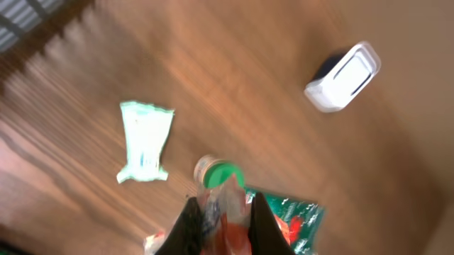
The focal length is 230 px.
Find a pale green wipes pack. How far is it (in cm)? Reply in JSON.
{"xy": [147, 119], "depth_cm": 37.4}
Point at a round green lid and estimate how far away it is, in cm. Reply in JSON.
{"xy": [221, 171], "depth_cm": 36.5}
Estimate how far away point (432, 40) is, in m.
0.452
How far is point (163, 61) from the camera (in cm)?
40.3
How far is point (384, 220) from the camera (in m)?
0.680
